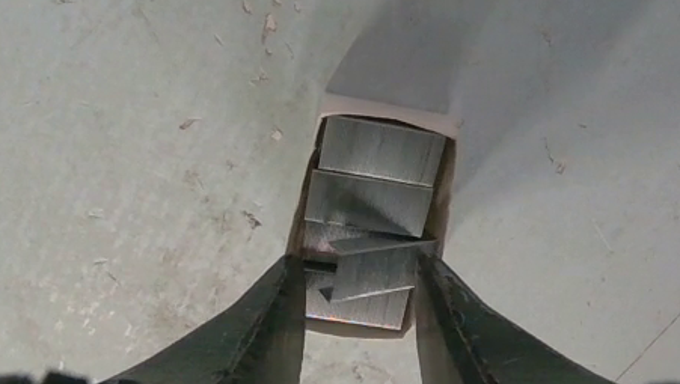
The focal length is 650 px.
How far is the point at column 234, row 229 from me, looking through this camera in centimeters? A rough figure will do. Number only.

16

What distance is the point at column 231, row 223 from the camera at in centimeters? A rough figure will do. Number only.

16

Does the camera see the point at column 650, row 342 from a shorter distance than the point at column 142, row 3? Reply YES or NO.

NO

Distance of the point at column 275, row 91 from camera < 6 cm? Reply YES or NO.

NO

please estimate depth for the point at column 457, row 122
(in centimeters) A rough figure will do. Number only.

15

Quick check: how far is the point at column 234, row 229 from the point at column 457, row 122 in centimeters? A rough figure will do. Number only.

6

